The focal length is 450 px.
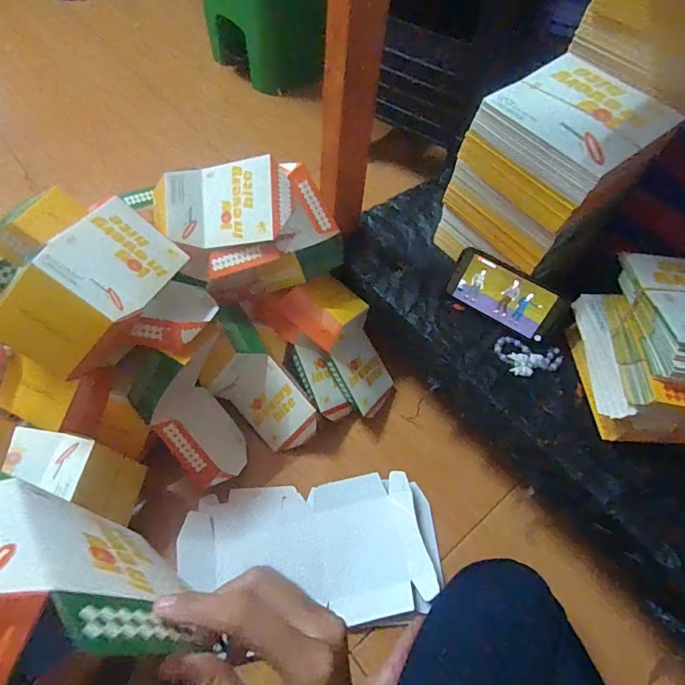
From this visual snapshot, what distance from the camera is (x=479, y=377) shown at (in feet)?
1.926

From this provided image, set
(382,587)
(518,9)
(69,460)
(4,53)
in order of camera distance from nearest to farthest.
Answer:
(69,460), (382,587), (518,9), (4,53)

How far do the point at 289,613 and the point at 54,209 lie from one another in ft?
1.742

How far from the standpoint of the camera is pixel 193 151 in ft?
3.791

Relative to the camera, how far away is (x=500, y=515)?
62.8cm

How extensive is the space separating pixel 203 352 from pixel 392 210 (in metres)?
0.389

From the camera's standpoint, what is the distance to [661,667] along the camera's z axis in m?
0.510

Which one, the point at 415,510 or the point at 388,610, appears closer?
the point at 388,610

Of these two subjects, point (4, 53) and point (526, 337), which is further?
point (4, 53)

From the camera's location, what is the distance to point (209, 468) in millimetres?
586

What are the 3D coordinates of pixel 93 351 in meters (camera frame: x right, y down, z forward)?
(-0.254, 0.009, 0.456)

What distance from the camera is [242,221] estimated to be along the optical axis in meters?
0.575

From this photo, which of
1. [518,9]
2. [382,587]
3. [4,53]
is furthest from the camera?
[4,53]

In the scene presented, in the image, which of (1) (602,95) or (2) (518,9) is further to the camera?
(2) (518,9)

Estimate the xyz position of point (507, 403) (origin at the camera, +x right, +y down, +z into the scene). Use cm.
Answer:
(21.3, 7.8, 57.5)

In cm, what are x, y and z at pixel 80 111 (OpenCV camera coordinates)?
(-68.8, -60.7, 117.7)

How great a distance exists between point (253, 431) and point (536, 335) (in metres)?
0.430

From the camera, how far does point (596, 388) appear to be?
0.551 m

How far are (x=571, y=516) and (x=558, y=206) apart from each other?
1.243 ft

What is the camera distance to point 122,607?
0.223m

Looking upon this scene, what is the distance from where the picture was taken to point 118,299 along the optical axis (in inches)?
18.05

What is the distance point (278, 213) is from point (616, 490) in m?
0.521

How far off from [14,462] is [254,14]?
3.774ft
